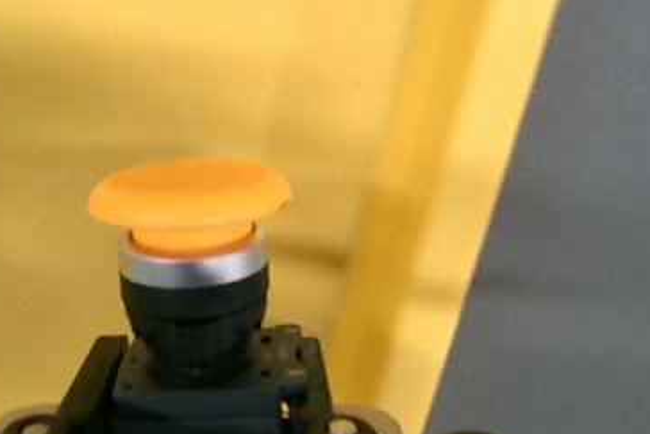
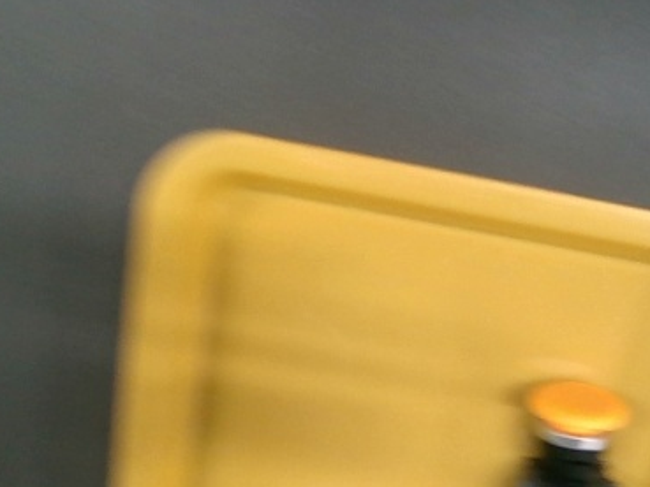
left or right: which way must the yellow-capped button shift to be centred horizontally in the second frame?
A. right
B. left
B
